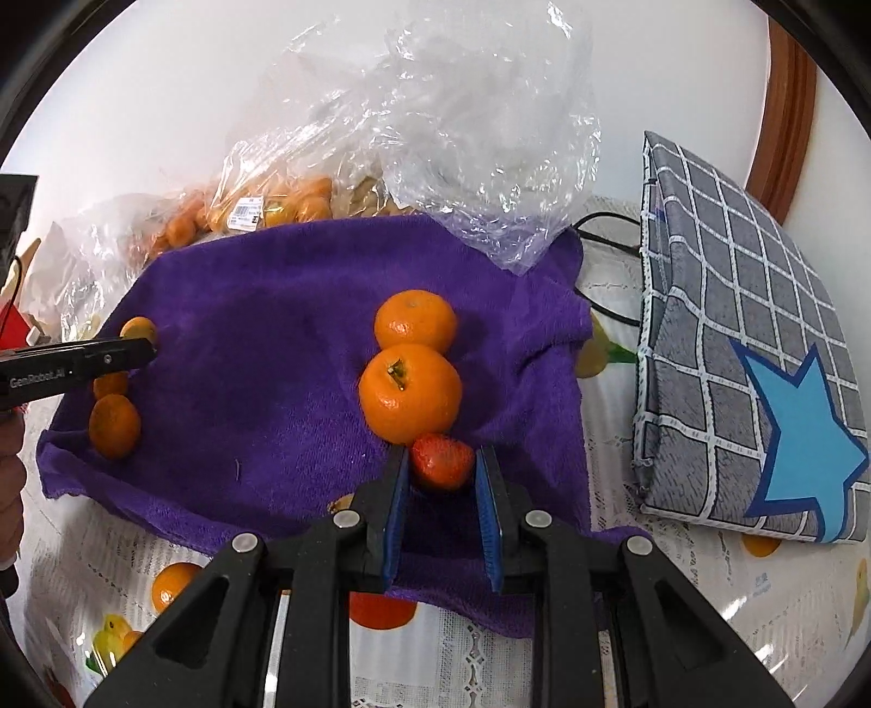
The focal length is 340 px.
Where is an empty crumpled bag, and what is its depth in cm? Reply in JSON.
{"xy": [463, 137], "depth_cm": 20.3}
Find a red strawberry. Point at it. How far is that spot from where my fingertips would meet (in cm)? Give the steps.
Where the fingertips would meet: pixel (444, 463), depth ≈ 12.9 cm
Red strawberry: pixel (441, 461), depth ≈ 11.4 cm
Forward = object depth − fingertip depth = 11.4 − 12.9 = -1.5 cm
Right of the fingertips ≈ -0.1 cm
Down from the fingertips ≈ -0.5 cm
Total distance = √(forward² + right² + down²) = √((-1.5)² + (-0.1)² + (-0.5)²) = 1.6 cm
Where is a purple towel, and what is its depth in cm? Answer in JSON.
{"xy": [271, 337], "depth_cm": 18.8}
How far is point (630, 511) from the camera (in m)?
0.123
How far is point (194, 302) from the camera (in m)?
0.218
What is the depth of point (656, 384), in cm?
14.1
